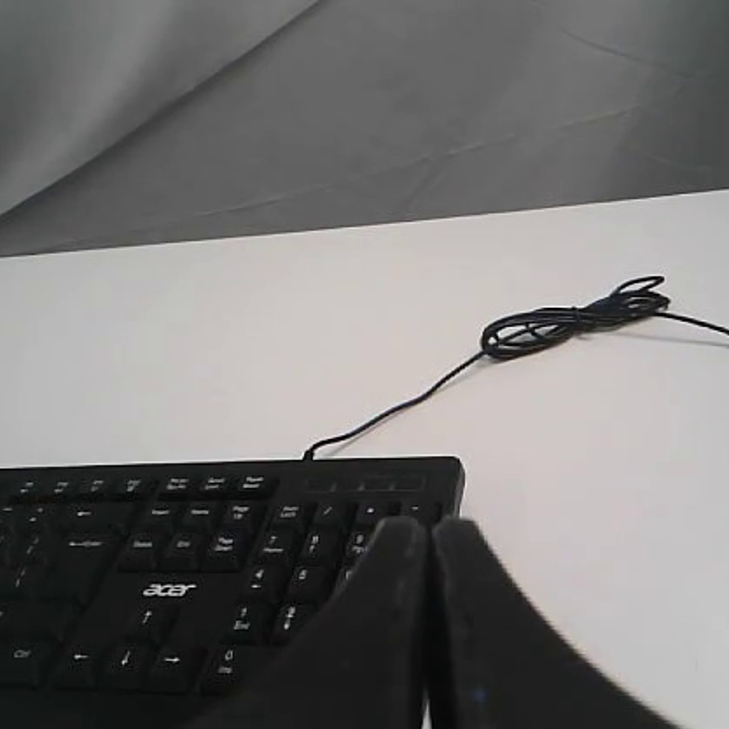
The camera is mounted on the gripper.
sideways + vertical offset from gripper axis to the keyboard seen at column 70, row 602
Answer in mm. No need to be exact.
143 mm to the left and 138 mm down

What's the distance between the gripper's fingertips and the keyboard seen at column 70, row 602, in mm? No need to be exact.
around 289 mm

